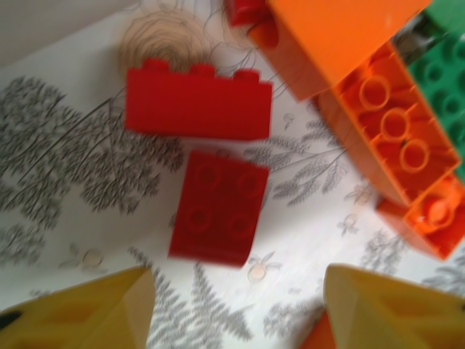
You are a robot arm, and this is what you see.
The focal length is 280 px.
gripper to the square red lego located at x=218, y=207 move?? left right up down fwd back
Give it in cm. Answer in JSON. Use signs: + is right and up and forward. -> {"right_cm": -0.8, "up_cm": 1.5, "forward_cm": 2.1}
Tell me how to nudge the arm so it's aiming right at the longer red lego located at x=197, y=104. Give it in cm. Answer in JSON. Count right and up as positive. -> {"right_cm": -1.4, "up_cm": 5.2}
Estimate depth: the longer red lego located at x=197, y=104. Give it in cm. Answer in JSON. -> {"value_cm": 9.3}
